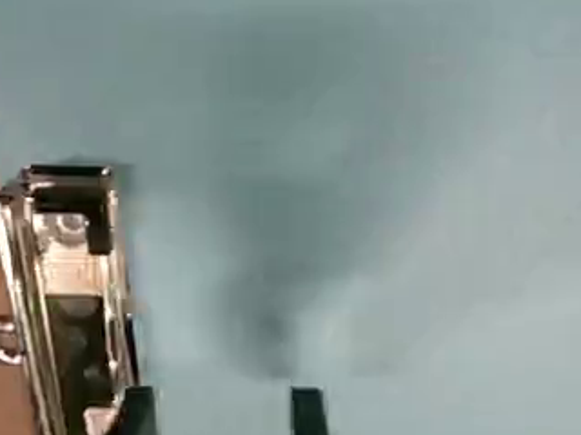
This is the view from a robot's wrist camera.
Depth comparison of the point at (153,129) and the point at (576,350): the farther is the point at (576,350).
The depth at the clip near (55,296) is 15.9 cm.
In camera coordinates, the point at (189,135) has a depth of 15.0 cm.
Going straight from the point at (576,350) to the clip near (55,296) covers 12.3 cm.
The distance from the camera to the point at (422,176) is 15.4 cm.
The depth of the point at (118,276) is 16.0 cm.
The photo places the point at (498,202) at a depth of 15.6 cm.
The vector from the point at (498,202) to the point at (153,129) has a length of 7.7 cm.
